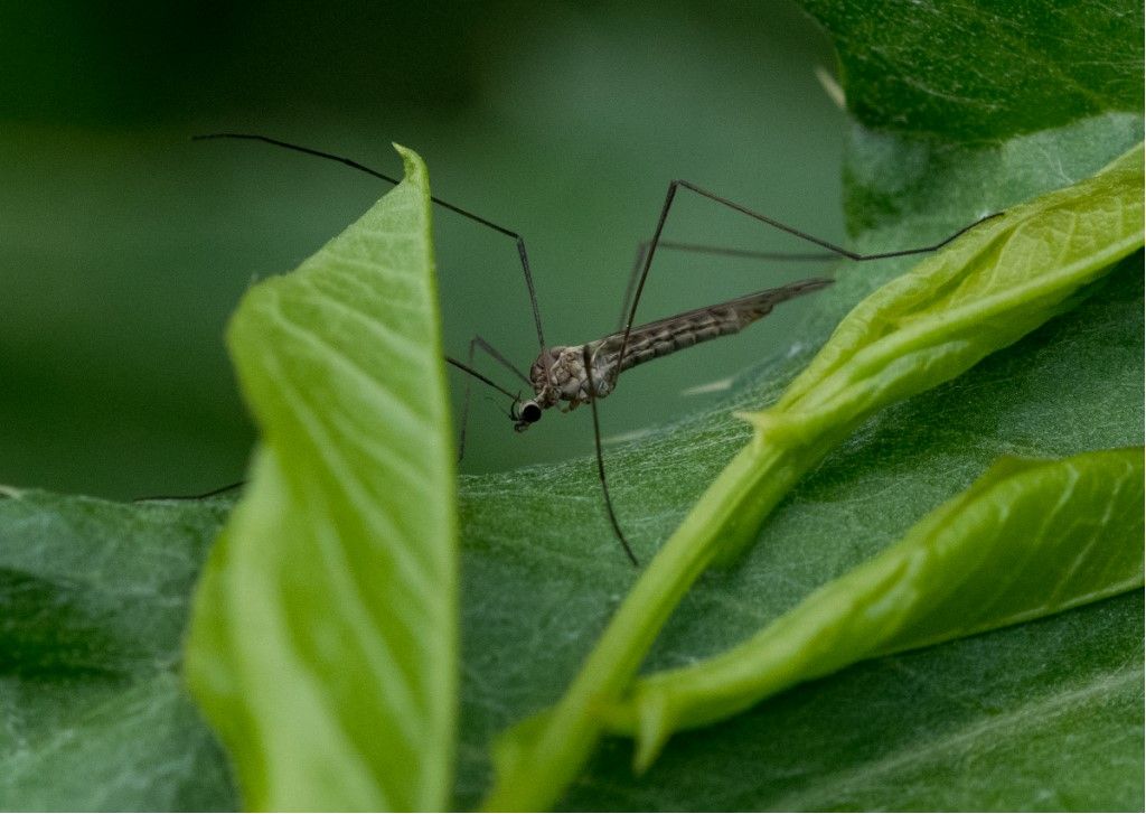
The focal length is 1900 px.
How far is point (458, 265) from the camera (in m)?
0.116
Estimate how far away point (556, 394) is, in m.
0.111
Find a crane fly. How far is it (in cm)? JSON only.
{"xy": [628, 339], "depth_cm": 11.1}
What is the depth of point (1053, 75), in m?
0.090
